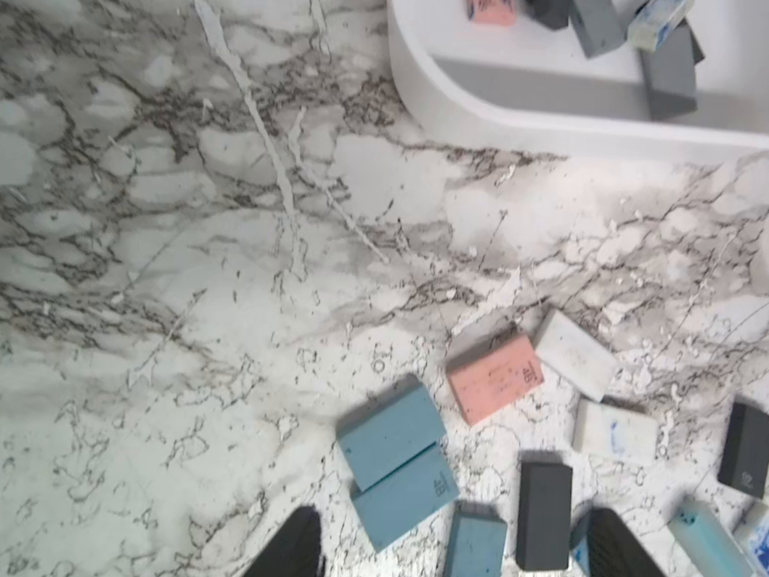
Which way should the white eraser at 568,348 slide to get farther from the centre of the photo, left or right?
Right.
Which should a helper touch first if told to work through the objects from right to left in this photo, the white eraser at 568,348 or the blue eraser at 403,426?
The white eraser.
